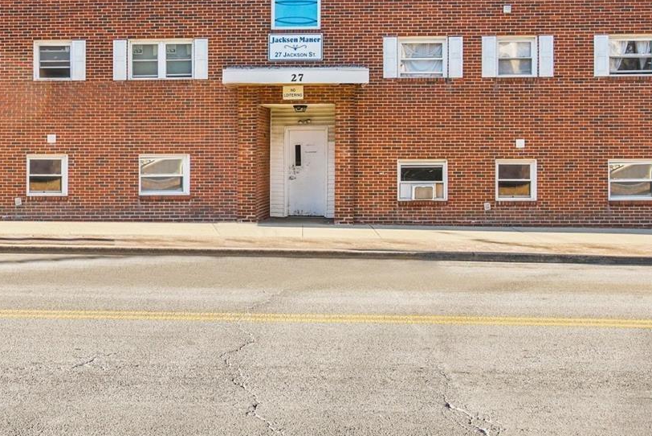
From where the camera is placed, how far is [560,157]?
17300 mm

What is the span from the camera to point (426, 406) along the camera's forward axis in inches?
199

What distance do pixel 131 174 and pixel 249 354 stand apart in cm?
1163

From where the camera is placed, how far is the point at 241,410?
4.85 metres

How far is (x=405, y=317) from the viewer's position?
7757 millimetres

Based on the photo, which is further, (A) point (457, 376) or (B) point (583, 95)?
(B) point (583, 95)

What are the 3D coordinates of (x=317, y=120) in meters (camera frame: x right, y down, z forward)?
(-0.22, -2.43, 18.35)

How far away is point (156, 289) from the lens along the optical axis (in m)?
9.06

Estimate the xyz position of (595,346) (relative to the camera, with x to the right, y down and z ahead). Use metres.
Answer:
(2.30, 1.09, 6.72)

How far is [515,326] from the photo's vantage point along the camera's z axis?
293 inches

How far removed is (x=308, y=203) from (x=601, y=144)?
6.93m

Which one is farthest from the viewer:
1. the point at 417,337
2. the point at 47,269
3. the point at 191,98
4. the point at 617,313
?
the point at 191,98

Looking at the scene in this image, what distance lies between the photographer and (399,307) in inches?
326

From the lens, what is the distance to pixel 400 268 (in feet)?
38.2

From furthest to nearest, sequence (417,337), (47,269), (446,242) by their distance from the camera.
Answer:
(446,242)
(47,269)
(417,337)

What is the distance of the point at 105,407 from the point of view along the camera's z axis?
4.80 metres

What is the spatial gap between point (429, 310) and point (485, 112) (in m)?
9.90

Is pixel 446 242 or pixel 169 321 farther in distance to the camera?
pixel 446 242

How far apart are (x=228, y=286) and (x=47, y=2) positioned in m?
10.6

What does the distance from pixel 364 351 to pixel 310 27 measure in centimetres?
1184

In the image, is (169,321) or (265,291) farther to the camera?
(265,291)

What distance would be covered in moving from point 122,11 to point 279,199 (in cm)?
593

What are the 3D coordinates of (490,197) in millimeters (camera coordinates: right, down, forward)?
(3721, -493, 17346)
